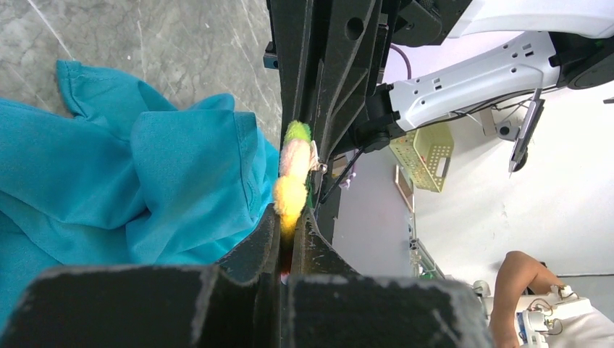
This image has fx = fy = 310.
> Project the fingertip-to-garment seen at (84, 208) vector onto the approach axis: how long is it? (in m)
Approx. 0.030 m.
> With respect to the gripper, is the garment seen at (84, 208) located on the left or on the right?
Pretty sure it's left.
